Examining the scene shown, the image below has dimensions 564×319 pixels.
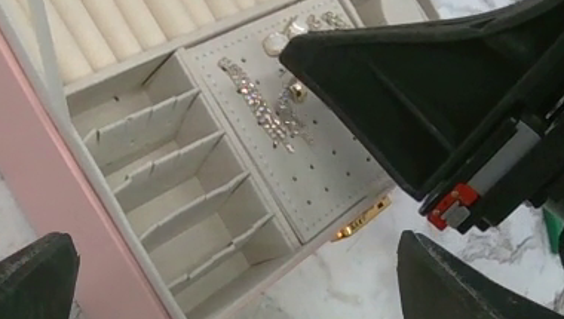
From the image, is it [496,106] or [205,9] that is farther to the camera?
[205,9]

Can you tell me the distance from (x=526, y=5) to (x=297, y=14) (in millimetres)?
131

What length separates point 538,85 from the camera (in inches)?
8.02

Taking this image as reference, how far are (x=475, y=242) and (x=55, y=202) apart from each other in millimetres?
306

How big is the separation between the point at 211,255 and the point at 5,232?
9.5 centimetres

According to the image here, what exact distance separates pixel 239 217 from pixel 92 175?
72 mm

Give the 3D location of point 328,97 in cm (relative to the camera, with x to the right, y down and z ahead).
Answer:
(1.8, -2.4, 25.5)

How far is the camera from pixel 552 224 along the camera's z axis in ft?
1.66

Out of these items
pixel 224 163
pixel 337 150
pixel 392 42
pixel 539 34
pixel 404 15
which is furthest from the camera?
pixel 404 15

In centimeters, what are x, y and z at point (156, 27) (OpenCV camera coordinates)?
(-5.4, -5.6, 27.4)

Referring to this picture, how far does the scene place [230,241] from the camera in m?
0.27

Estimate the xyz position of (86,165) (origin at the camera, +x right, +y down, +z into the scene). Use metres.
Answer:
(-0.068, 0.002, 0.222)

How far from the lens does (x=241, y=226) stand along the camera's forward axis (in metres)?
0.27

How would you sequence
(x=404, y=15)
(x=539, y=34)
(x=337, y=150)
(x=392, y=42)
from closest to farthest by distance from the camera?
1. (x=539, y=34)
2. (x=392, y=42)
3. (x=337, y=150)
4. (x=404, y=15)

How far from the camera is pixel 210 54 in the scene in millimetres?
278

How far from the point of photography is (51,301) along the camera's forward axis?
0.13 meters

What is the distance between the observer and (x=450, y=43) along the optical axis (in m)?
0.22

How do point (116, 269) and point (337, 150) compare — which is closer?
point (116, 269)

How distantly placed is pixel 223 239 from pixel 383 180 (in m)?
0.09

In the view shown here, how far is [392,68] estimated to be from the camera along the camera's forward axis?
23.8cm

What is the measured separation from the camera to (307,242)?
0.27 m

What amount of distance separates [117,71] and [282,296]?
16.5cm

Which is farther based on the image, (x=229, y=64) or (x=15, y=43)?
(x=229, y=64)
